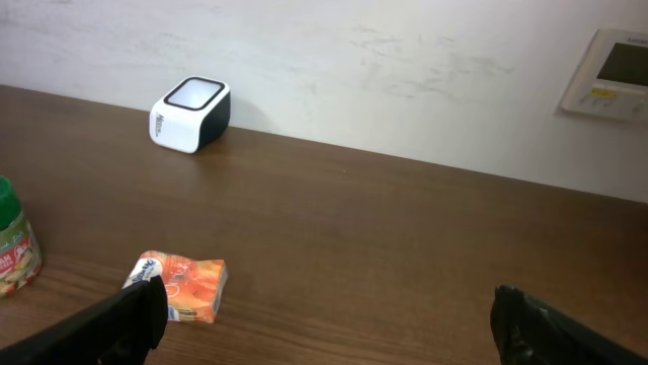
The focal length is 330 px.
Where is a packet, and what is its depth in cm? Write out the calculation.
Position in the image: (194, 278)
Endpoints: (170, 320), (179, 255)
Apparent span = √((179 - 170)² + (320 - 255)²) = 66 px
True span ≈ 5.4 cm
Depth = focal length · true span / apparent span = 330 · 5.4 / 66 = 27.0 cm
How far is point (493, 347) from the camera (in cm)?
28.8
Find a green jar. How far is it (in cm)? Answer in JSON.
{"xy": [21, 260], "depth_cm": 26.7}
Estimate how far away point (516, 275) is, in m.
0.377
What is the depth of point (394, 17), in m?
0.518
